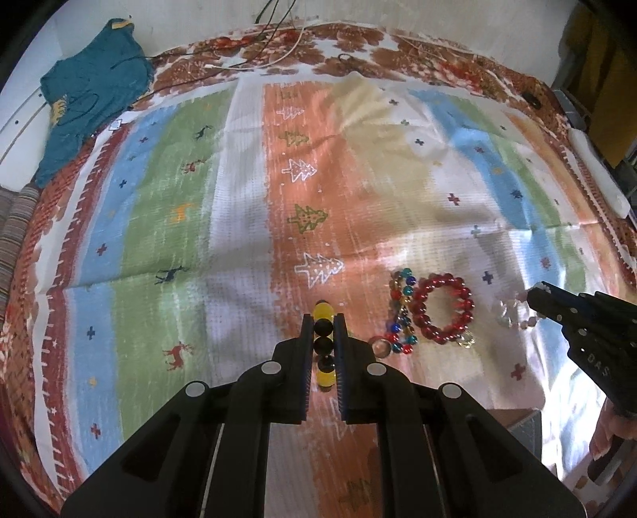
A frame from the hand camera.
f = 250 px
Pick the farther one: point <368, 180> or point <168, 302>.
Answer:
point <368, 180>
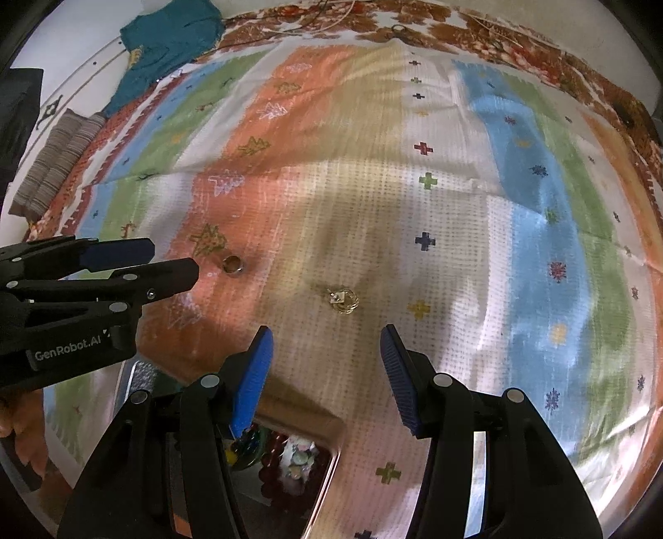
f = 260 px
Pick the farther one: point <444, 148> or point <445, 462>.
Answer:
point <444, 148>
